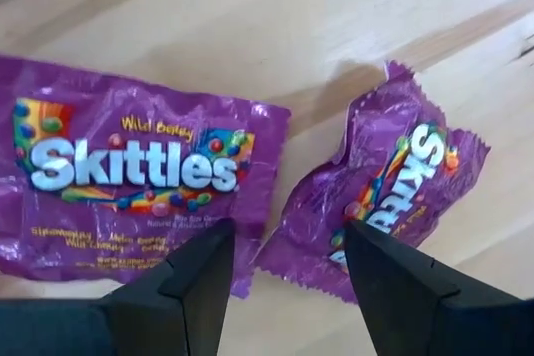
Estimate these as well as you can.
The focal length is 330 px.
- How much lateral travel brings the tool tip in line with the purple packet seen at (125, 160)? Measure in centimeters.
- Left by 5.1 cm
